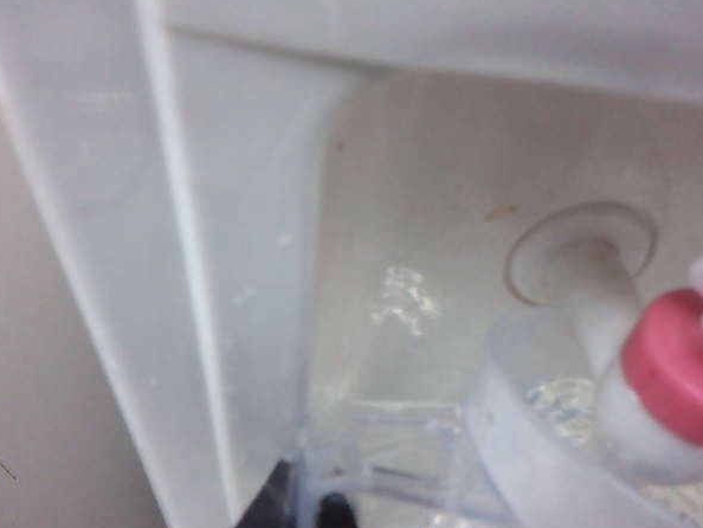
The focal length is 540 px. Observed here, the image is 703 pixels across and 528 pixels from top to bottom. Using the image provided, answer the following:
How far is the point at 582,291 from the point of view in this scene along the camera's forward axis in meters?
0.117

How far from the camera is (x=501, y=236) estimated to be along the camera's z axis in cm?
12.6

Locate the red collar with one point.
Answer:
(672, 368)

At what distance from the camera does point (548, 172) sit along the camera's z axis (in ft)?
0.385

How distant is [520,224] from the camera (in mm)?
124

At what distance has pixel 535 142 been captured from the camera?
11.4 centimetres

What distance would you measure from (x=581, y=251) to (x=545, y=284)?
0.012 meters

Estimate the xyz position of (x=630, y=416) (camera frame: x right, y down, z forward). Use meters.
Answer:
(0.044, 0.024, 0.086)

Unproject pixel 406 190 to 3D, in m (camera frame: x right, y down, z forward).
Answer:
(0.012, -0.017, 0.119)

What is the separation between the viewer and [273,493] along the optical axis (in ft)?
0.278

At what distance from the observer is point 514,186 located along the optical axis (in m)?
0.119

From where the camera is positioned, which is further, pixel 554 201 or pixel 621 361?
pixel 554 201

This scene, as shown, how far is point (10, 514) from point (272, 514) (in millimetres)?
186

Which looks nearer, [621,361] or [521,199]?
[621,361]

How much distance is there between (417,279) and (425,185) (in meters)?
0.025

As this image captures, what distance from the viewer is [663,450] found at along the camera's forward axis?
8.4cm
